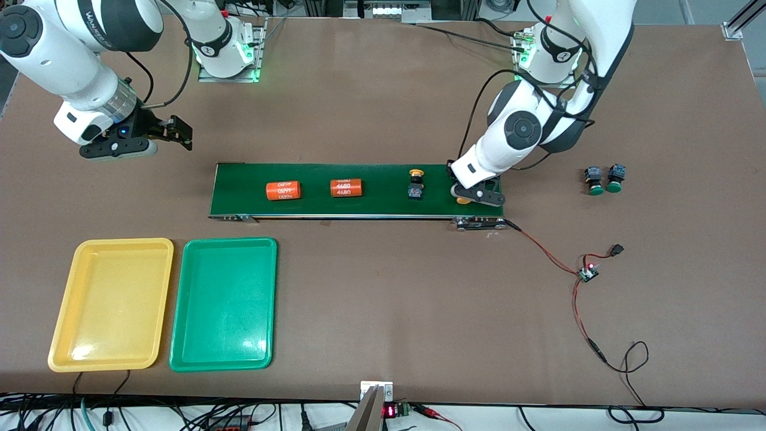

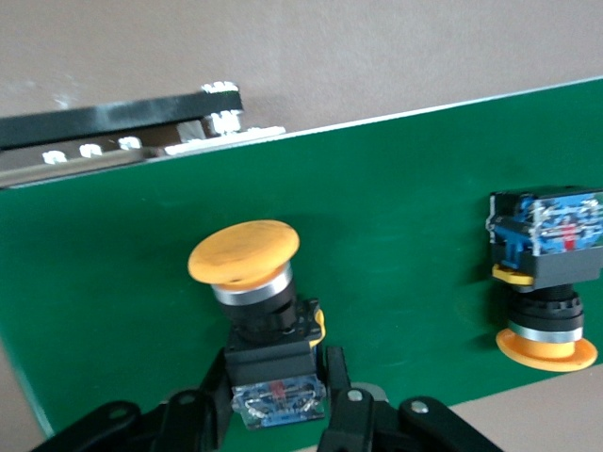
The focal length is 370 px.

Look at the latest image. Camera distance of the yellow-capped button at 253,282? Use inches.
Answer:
4.8 in
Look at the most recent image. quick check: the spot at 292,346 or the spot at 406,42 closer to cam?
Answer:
The spot at 292,346
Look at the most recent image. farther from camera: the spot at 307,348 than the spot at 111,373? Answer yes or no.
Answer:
No
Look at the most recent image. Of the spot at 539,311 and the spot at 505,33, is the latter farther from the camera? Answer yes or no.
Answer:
Yes
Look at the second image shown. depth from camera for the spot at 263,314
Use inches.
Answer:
5.0 in
